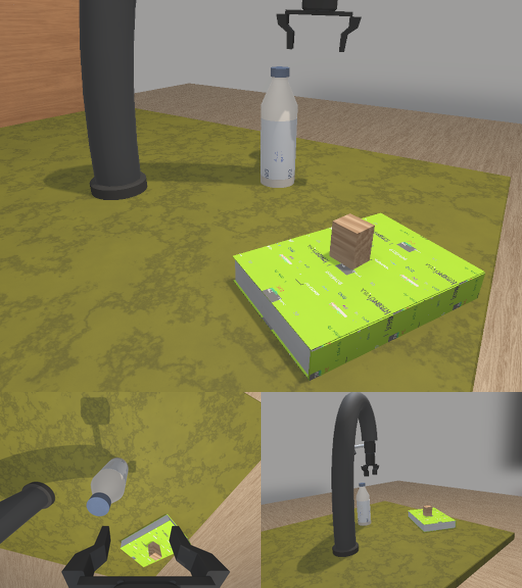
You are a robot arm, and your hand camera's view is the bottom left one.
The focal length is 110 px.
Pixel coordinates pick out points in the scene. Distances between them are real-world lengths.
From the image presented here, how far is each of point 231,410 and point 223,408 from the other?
1.8cm

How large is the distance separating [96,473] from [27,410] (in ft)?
0.694

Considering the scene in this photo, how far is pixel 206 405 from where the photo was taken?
25.2cm

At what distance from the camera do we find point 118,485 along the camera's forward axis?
0.183 metres

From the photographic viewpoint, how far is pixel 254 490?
3.837 feet

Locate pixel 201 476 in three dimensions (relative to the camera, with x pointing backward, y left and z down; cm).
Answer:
(-32.4, -20.5, -3.9)

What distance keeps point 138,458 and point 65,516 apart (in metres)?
0.328

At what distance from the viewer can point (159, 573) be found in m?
1.870

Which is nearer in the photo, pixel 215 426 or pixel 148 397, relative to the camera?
pixel 148 397

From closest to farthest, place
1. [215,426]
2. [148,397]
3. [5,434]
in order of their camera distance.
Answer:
[148,397] < [215,426] < [5,434]

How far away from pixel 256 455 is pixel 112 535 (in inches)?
19.82

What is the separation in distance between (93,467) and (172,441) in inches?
8.91

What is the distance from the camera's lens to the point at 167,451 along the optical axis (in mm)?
297

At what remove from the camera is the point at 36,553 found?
50.3 centimetres

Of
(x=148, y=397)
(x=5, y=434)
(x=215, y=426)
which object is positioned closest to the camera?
(x=148, y=397)

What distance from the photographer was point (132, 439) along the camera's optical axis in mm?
287

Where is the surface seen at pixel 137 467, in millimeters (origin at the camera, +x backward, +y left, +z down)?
(-318, -19, -65)

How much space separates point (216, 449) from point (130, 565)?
0.547 meters

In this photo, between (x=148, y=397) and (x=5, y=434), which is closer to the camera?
(x=148, y=397)

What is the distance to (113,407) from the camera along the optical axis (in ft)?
0.852

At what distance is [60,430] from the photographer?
0.284 metres

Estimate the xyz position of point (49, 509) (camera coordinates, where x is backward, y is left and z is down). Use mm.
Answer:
(-394, 285, 68)
